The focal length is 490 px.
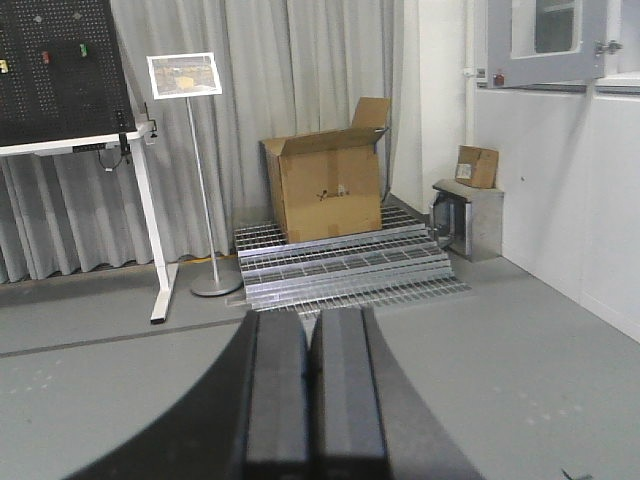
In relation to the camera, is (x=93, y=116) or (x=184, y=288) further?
(x=184, y=288)

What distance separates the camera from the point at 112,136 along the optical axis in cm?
197.5

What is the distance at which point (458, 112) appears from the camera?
2.856 meters

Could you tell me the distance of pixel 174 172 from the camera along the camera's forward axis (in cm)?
275.7

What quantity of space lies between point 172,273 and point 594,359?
196.8 centimetres

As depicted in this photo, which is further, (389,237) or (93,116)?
(389,237)

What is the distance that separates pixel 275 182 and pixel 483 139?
1.123 m

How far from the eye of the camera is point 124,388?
5.765 feet

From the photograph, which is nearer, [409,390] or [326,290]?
[409,390]

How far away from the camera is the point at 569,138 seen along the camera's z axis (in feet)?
6.428

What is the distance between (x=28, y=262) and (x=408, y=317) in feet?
6.798

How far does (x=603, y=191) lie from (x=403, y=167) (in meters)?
1.375

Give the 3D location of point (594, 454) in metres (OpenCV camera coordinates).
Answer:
(0.749, 0.624, 1.294)

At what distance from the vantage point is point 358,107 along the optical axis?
271.0 cm

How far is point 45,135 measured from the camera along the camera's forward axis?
197.6 centimetres

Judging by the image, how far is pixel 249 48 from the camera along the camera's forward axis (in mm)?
2709

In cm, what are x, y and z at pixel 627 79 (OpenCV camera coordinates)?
(106.4, -46.0, 165.4)

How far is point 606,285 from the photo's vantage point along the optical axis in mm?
1883

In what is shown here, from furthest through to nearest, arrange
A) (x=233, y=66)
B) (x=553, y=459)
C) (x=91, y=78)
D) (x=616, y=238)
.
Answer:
(x=233, y=66), (x=91, y=78), (x=616, y=238), (x=553, y=459)

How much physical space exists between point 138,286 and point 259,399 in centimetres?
268.5

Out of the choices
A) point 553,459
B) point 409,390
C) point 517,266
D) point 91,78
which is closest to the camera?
point 409,390

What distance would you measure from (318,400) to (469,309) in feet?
7.041

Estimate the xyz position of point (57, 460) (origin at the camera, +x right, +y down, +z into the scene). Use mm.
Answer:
(-734, 712, 1443)
